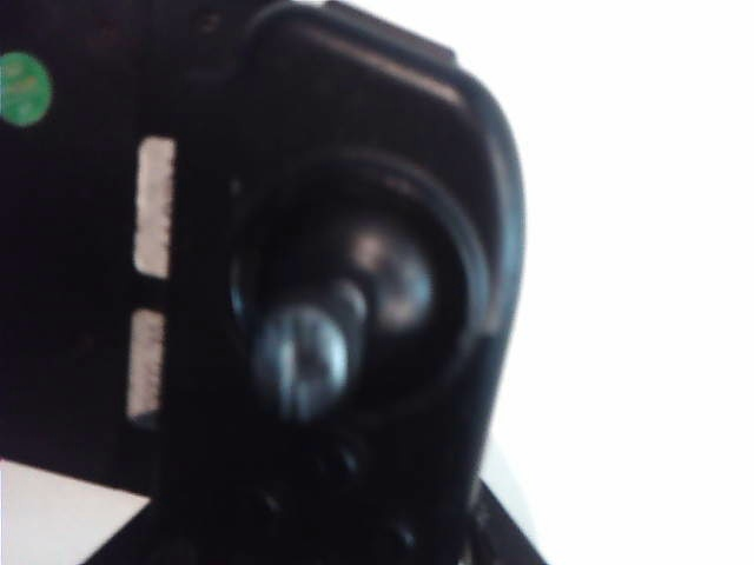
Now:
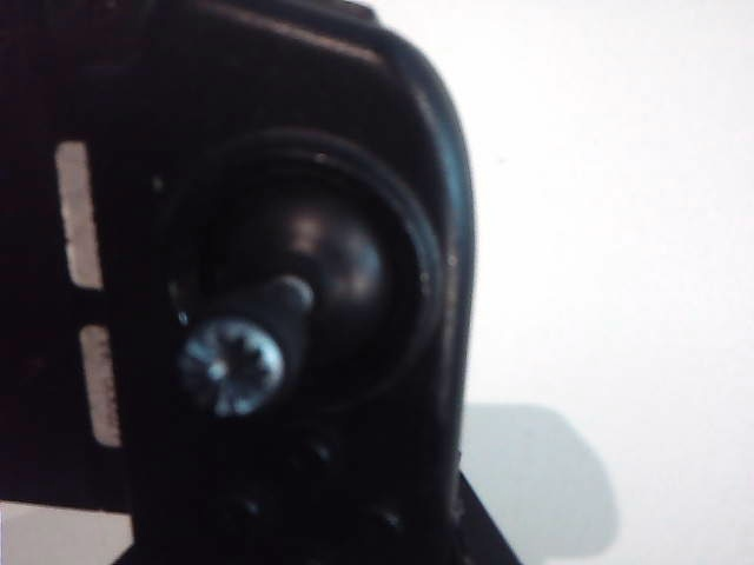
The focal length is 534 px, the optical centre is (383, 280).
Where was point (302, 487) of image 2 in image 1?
moved
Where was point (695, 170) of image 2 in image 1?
out of view
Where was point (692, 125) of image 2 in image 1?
out of view
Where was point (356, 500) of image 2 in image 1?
moved
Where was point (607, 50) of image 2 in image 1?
out of view
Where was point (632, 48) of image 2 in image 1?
out of view
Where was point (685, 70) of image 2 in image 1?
out of view
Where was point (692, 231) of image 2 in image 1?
out of view
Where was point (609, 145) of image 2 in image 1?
out of view
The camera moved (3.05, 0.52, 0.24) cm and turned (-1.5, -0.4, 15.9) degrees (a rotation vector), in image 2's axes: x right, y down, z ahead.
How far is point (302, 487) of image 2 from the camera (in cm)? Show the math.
In image 1: it moved, so can't triangulate
Depth by eye: about 6.3 cm
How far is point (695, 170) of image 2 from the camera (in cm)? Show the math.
In image 1: out of view, so can't triangulate
Depth by eye: about 8.9 cm
